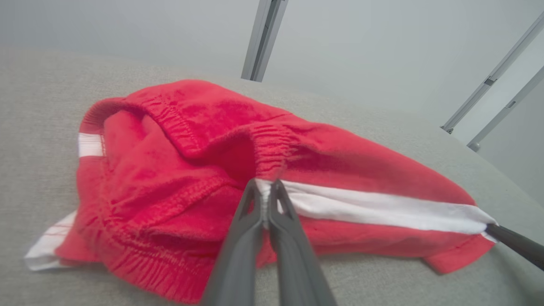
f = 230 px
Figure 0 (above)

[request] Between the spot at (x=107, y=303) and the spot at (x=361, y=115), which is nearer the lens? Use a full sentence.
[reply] Looking at the spot at (x=361, y=115) and the spot at (x=107, y=303), the camera sits closer to the spot at (x=107, y=303).
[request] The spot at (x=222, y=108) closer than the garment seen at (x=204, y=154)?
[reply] No.
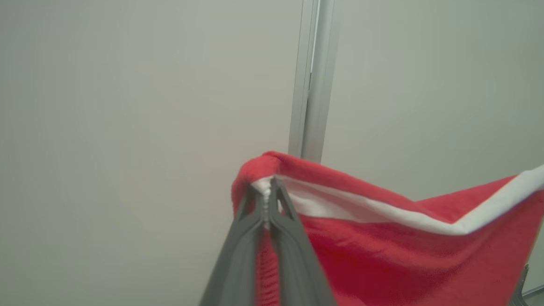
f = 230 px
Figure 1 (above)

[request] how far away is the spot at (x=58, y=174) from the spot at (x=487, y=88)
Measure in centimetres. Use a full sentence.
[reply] Taking depth into account, the spot at (x=487, y=88) and the spot at (x=58, y=174) are 85.8 centimetres apart.
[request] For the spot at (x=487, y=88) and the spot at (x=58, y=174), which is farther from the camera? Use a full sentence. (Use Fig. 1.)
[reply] Comparing the spot at (x=58, y=174) and the spot at (x=487, y=88), the more distant object is the spot at (x=487, y=88).
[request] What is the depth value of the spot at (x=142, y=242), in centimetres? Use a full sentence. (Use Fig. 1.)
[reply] The spot at (x=142, y=242) has a depth from the camera of 33.7 centimetres.
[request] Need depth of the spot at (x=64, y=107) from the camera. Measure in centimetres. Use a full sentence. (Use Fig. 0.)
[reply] From the lens, the spot at (x=64, y=107) is about 18.4 centimetres away.
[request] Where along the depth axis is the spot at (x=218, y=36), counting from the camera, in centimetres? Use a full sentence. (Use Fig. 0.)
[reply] The spot at (x=218, y=36) is at a depth of 57.4 centimetres.
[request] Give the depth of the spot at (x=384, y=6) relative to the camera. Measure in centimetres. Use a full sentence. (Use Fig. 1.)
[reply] The spot at (x=384, y=6) sits 40.5 centimetres from the camera.
